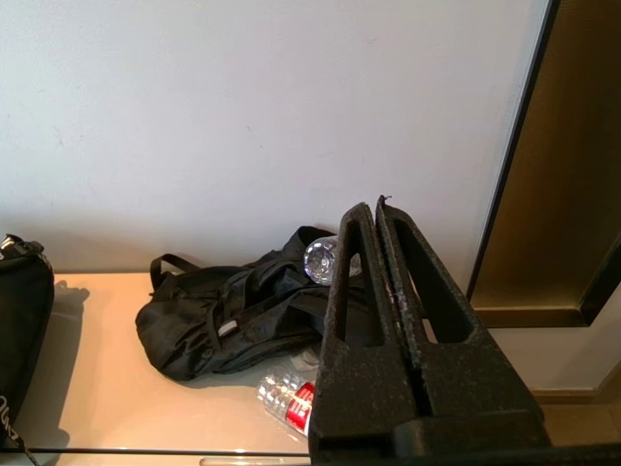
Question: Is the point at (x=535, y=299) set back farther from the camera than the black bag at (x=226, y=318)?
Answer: yes

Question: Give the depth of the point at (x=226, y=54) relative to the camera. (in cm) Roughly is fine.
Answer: about 59 cm

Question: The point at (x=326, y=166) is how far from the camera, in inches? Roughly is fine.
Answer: about 28 in

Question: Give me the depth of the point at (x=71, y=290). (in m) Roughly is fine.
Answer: about 0.91 m

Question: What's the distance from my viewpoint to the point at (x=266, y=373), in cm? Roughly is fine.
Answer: about 71 cm

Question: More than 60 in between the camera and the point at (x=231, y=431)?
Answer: no

